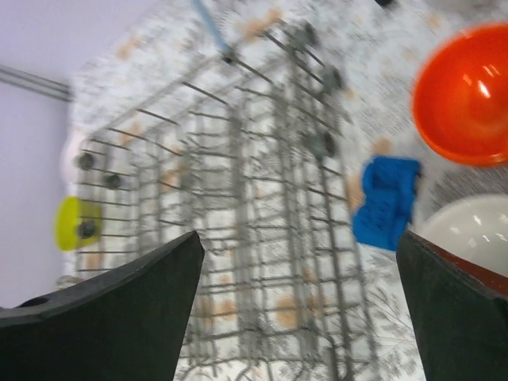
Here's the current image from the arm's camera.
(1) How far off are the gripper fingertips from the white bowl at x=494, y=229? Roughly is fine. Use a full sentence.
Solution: The white bowl at x=494, y=229 lies roughly 20 centimetres from the fingertips.
